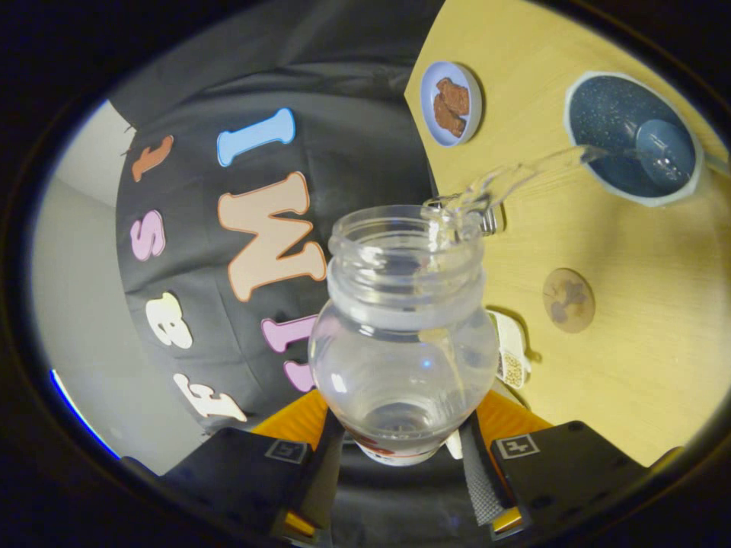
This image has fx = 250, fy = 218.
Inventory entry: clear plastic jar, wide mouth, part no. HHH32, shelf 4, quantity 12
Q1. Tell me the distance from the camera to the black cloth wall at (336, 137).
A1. Estimated at 632 mm.

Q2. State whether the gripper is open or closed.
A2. Closed around a clear jar

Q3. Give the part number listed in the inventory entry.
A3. HHH32

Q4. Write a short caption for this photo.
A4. Water pouring into a clear jar

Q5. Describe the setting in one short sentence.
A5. A light wood-coloured table stands beside a black cloth decorated with colourful letters.

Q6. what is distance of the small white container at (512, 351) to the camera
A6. Roughly 349 mm.

